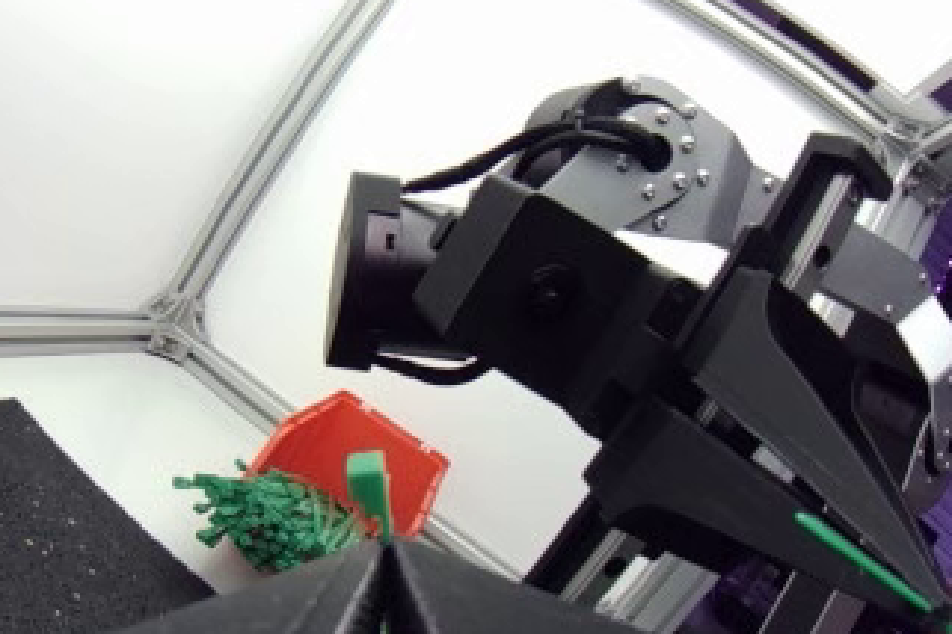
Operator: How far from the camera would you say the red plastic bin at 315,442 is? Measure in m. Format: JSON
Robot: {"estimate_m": 0.691}
